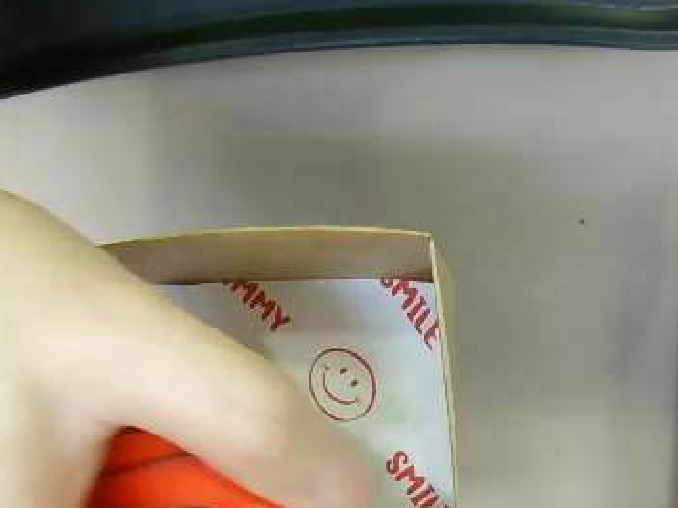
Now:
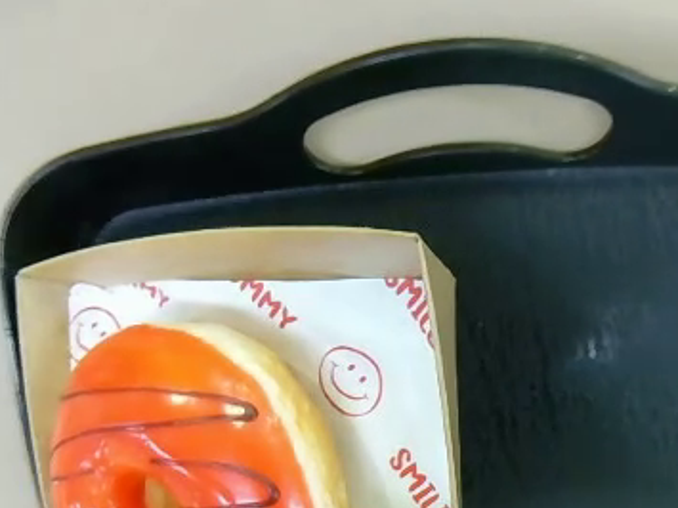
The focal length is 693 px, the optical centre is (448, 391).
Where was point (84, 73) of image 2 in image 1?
out of view
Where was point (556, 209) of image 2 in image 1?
out of view
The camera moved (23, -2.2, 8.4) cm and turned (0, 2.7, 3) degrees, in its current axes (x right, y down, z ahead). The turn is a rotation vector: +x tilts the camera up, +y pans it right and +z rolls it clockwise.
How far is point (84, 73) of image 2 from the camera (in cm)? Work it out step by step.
Match in image 1: out of view, so can't triangulate
Estimated depth ~ 19.1 cm
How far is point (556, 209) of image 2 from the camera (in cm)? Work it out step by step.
Match in image 1: out of view, so can't triangulate
Estimated depth ~ 19.5 cm
